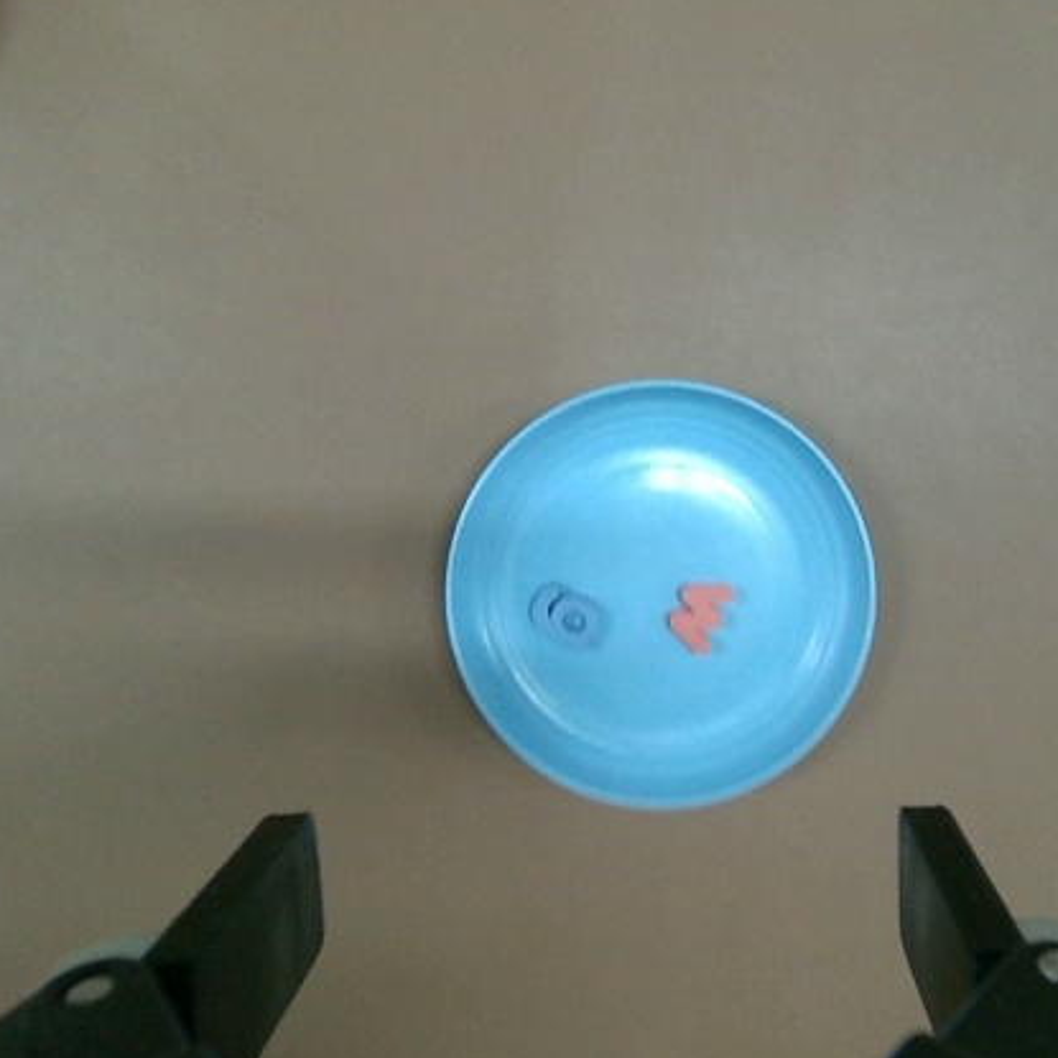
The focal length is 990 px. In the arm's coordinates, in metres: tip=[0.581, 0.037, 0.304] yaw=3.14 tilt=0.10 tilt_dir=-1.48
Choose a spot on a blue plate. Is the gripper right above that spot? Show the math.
Blue plate: at (661, 579)
Where the gripper would land: (654, 575)
Offset right in the image ≈ 0.004 m
Offset up in the image ≈ -0.002 m
Image right, in the arm's axes = (cos(yaw), sin(yaw)) = (cos(3.14), sin(3.14)) = (-1.000, 0.002)
Image up, in the arm's axes = (-sin(yaw), cos(yaw)) = (-0.002, -1.000)
Move = offset right * image right + offset up * image up = 0.004 * (-1.000, 0.002) + (-0.002) * (-0.002, -1.000) = (-0.004, 0.002) m
New position = tip + move = (0.581, 0.037) + (-0.004, 0.002) = (0.577, 0.039) m
Distance to move = sqrt((-0.004)^2 + 0.002^2) = 0.004 m
Lined up (within 0.02 m)? 0.004 < 0.02, so yes
